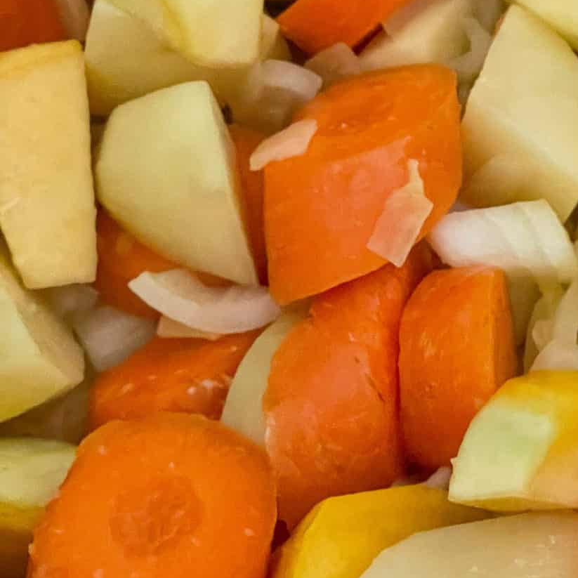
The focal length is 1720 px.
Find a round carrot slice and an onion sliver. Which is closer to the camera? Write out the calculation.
Round carrot slice: at (151, 568), depth ~ 19.6 cm
Onion sliver: at (205, 303), depth ~ 22.5 cm
Depths: 19.6 < 22.5
Closer to the camera: round carrot slice
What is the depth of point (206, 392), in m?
0.22
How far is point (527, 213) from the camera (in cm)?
22.5
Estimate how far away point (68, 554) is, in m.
0.20
